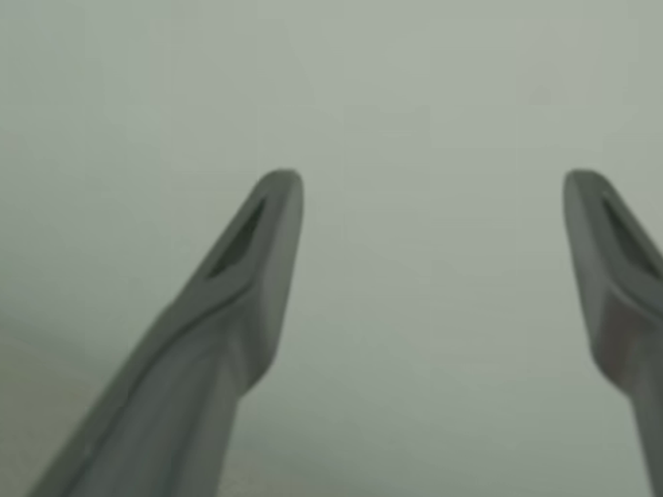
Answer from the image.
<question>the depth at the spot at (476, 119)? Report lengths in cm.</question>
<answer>That's 46.1 centimetres.</answer>
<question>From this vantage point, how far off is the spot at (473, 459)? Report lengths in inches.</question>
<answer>Depth: 21.5 inches.</answer>
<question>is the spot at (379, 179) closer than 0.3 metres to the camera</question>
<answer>No.</answer>
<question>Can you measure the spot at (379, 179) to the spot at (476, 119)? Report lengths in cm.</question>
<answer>Just about 9.2 centimetres.</answer>
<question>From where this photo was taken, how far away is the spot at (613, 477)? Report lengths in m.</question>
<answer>That's 0.496 metres.</answer>
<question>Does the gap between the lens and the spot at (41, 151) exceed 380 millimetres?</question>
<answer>Yes.</answer>
